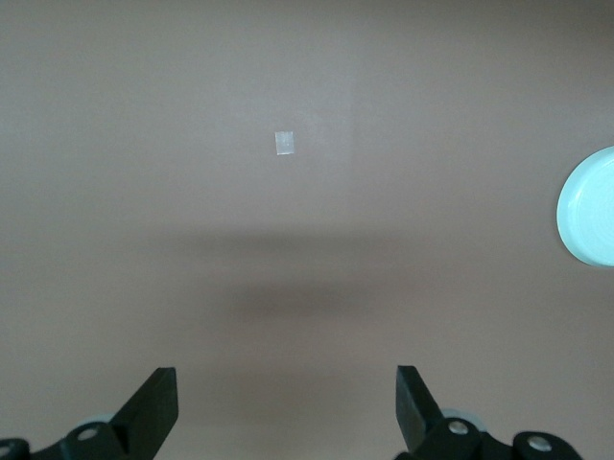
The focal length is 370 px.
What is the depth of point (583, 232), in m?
0.533
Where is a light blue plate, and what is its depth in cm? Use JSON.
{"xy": [590, 207], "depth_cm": 52.4}
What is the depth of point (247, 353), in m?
0.562
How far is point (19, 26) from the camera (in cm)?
46.9
